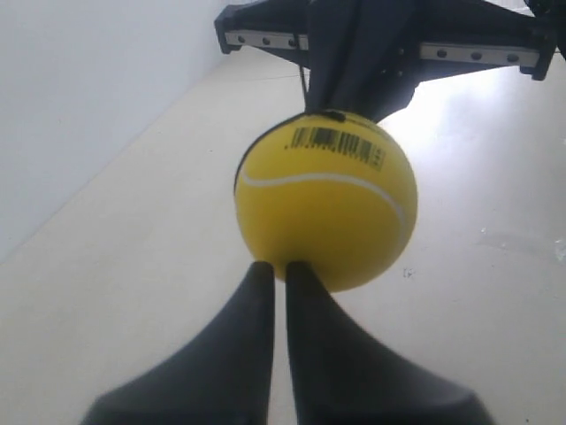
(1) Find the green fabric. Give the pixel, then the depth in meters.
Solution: Not in this picture.
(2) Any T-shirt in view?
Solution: No.
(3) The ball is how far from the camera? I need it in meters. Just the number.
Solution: 0.122
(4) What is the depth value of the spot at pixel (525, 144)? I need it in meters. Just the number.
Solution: 0.516
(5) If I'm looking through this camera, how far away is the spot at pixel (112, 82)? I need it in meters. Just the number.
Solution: 0.677
